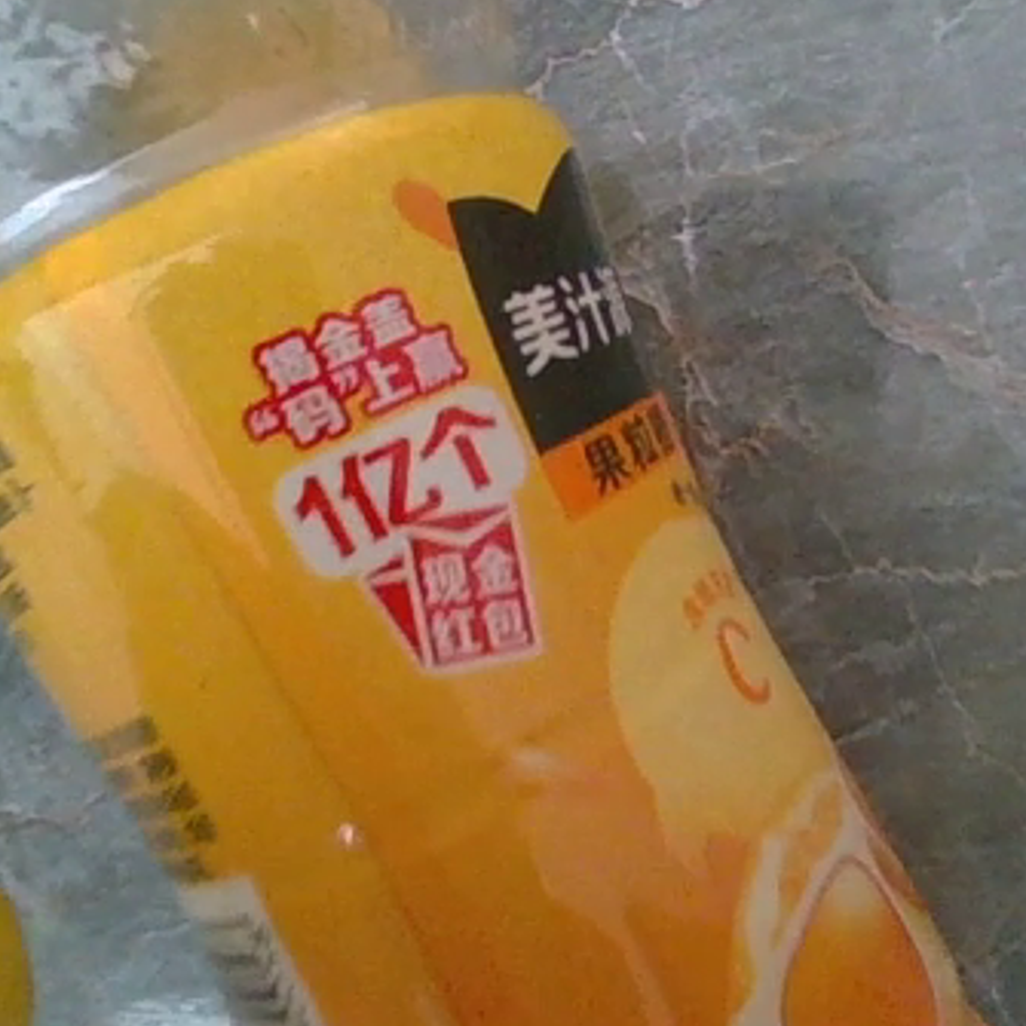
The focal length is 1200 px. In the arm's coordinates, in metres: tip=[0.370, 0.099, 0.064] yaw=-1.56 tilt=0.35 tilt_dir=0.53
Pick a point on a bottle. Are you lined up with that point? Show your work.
Bottle: pixel (503, 788)
Where the gripper would land: (577, 948)
Gap right in the picture: about -0.003 m
Gap up in the picture: about 0.016 m
Picture right, in the arm's axes = (cos(yaw), sin(yaw)) = (cos(-1.56), sin(-1.56)) = (0.011, -1.000)
Picture up, in the arm's axes = (-sin(yaw), cos(yaw)) = (1.000, 0.011)
Move = gap right * picture right + gap up * picture up = -0.003 * (0.011, -1.000) + 0.016 * (1.000, 0.011) = (0.016, 0.003) m
Target = tip + move = (0.370, 0.099) + (0.016, 0.003) = (0.386, 0.102) m
Distance to move = sqrt(0.016^2 + 0.003^2) = 0.016 m
Lined up (within 0.02 m)? 0.016 < 0.02, so yes
